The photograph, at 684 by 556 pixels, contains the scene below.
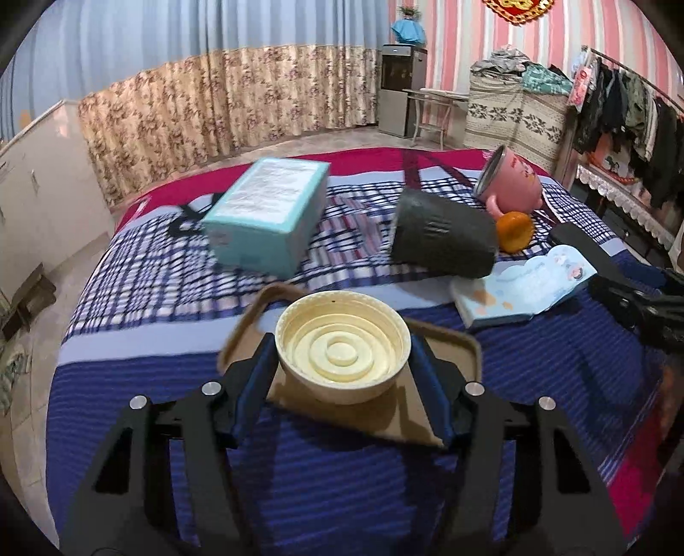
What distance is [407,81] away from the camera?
6.629 ft

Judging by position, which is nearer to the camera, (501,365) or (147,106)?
(501,365)

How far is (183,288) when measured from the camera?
0.174 metres

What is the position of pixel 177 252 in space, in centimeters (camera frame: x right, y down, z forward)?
(-14.5, -1.7, 20.1)

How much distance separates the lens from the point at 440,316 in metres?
0.168

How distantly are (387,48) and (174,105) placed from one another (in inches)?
80.11

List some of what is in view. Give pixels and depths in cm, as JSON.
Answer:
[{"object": "cream plastic lid", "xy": [342, 350], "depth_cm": 11.1}, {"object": "dark paper cup", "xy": [444, 239], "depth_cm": 16.1}, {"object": "tan phone case", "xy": [402, 410], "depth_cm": 12.2}]

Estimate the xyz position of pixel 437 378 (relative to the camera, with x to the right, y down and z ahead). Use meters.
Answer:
(0.031, 0.035, 0.079)

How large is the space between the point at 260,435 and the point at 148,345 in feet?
0.321

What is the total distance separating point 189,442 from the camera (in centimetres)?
4.7

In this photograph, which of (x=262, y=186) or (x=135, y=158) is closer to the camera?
(x=262, y=186)

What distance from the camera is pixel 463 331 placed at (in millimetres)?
159

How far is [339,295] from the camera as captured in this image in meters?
0.130

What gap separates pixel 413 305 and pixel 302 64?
2.511 metres

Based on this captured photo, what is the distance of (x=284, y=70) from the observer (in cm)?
175.4

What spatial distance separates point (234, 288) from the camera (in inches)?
6.94

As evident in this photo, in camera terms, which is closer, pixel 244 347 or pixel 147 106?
pixel 244 347

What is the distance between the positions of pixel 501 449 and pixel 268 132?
249.3 centimetres
